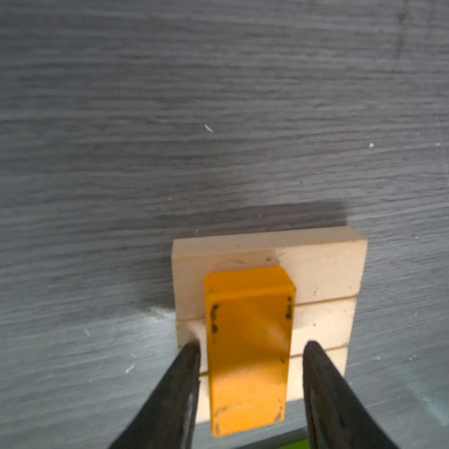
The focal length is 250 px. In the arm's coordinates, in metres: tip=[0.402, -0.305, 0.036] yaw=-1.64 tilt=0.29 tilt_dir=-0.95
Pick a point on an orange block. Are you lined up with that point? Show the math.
Orange block: at (246, 350)
Spot straight below the gripper: (246, 359)
Gap right in the picture ≈ -0.002 m
Gap up in the picture ≈ 0.012 m
Picture right, in the arm's axes = (cos(yaw), sin(yaw)) = (cos(-1.64), sin(-1.64)) = (-0.069, -0.998)
Picture up, in the arm's axes = (-sin(yaw), cos(yaw)) = (0.998, -0.069)
Move = gap right × picture right + gap up × picture up = -0.002 × (-0.069, -0.998) + 0.012 × (0.998, -0.069) = (0.012, 0.001) m
Goal = tip + move = (0.402, -0.305) + (0.012, 0.001) = (0.414, -0.304) m
Distance to move = √(0.012² + 0.001²) = 0.012 m
Lined up (within 0.02 m)? 0.012 < 0.02, so yes
